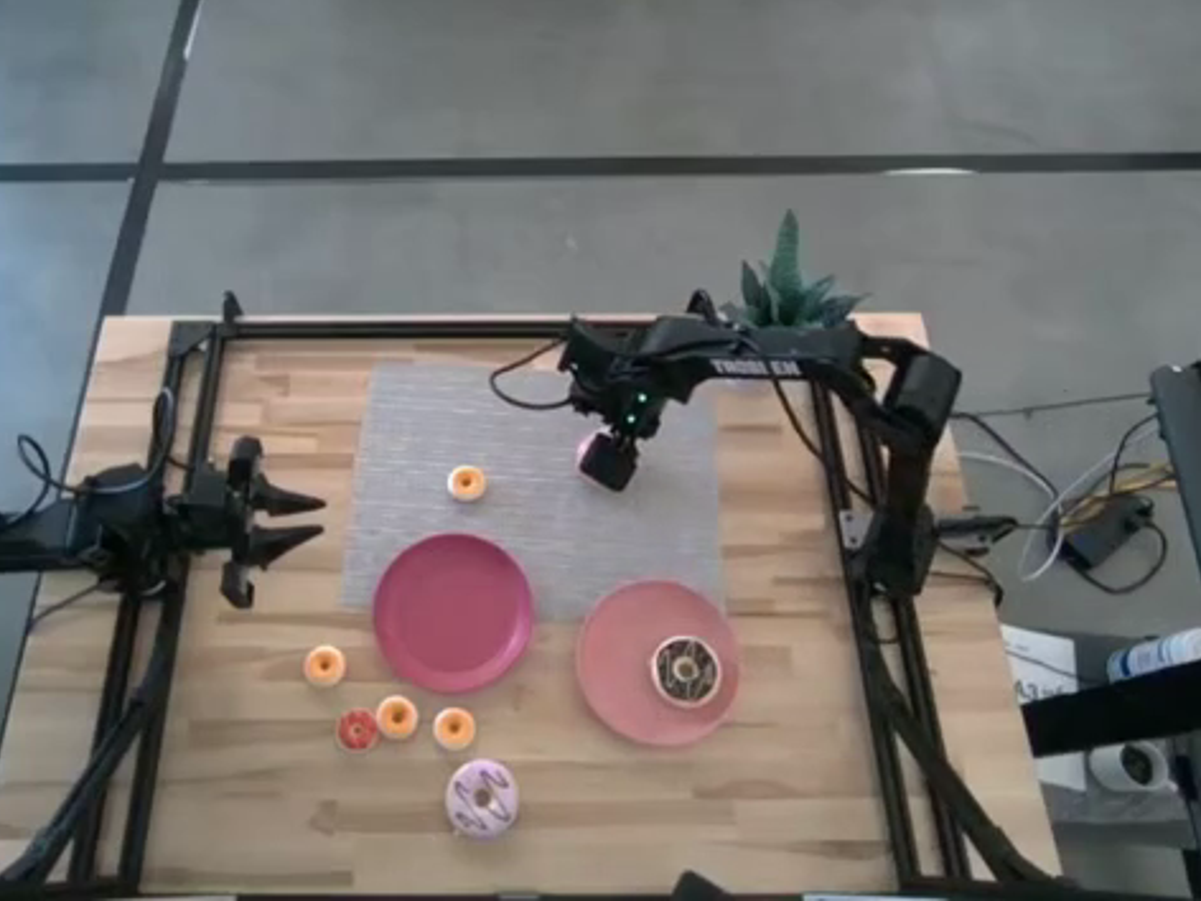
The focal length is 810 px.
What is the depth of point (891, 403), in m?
0.715
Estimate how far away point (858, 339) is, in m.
0.729
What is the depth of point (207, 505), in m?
0.808
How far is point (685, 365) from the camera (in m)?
0.825
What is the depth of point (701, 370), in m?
0.829
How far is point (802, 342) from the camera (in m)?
0.749
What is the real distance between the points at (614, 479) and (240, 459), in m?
0.435
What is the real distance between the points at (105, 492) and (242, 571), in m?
0.153
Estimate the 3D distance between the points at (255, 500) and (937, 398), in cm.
68.2
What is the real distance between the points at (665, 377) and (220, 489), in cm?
47.1
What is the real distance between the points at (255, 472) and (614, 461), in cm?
42.2
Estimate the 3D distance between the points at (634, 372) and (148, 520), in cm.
52.2
